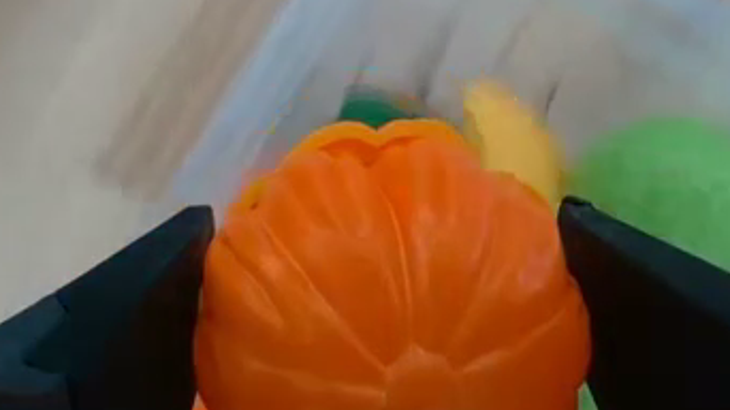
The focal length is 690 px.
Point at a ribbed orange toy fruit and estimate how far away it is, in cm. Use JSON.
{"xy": [398, 312], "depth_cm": 7.5}
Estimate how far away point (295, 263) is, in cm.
7.9
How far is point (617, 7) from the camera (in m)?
0.221
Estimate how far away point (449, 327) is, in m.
0.076
